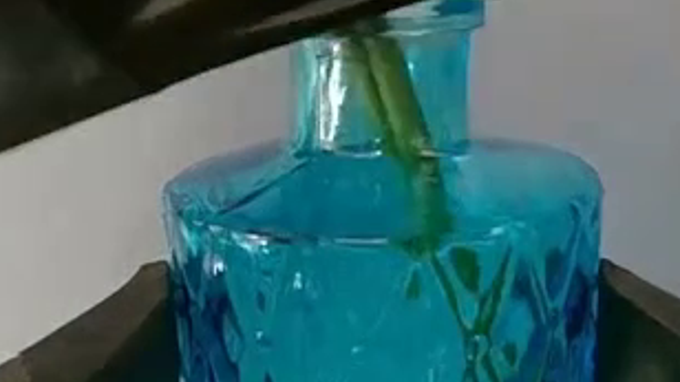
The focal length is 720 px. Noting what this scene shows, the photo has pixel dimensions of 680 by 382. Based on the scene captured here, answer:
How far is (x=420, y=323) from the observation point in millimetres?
84

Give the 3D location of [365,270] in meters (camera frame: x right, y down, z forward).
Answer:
(0.003, 0.009, 0.082)

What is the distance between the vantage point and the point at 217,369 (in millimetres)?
91

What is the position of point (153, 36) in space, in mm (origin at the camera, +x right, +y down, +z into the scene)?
(-20, -16, 74)

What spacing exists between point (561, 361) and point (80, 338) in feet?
0.192

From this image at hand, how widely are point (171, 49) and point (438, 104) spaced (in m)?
0.036

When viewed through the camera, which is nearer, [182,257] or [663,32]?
[182,257]

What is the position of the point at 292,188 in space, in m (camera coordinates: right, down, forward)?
(-0.006, 0.000, 0.091)

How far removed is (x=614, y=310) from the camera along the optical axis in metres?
0.094

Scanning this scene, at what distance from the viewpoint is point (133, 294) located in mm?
94

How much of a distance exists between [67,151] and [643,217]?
17.9 cm

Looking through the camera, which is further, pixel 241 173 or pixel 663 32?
pixel 663 32

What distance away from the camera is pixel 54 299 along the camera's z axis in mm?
219

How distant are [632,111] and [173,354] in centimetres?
16.3

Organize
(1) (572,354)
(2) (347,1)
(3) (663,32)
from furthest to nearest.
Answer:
(3) (663,32) > (1) (572,354) > (2) (347,1)

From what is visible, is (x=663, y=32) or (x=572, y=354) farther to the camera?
(x=663, y=32)

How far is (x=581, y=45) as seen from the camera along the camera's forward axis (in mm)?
217

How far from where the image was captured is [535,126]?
212mm

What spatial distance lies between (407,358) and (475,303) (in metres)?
0.010

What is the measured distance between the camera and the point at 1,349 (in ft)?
0.710

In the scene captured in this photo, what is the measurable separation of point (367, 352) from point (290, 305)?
1.1 cm

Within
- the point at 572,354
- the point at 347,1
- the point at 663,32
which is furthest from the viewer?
the point at 663,32

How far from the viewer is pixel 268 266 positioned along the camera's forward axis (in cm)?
8.4
